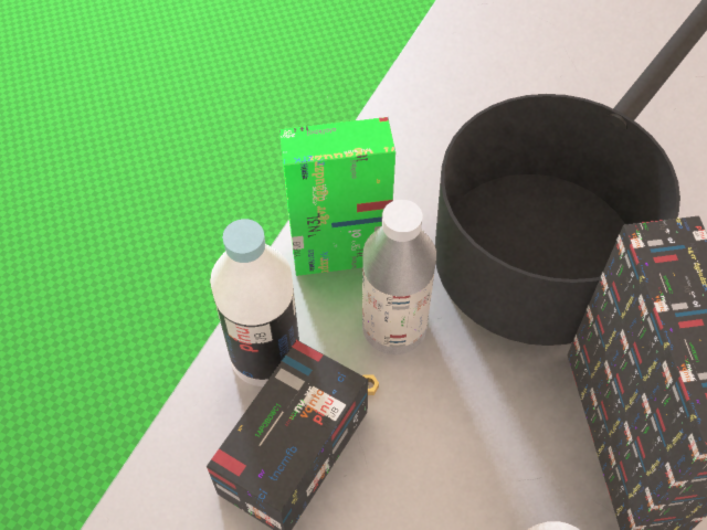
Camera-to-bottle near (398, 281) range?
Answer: Somewhere near 0.719 m.
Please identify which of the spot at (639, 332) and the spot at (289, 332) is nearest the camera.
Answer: The spot at (639, 332), by the look of it.
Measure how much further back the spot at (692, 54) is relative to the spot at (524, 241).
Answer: The gap is 0.135 m.
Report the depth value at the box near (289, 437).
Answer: Roughly 0.709 m from the viewpoint.
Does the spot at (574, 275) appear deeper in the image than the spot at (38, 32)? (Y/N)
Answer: N
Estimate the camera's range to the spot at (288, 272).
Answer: Roughly 0.709 m.
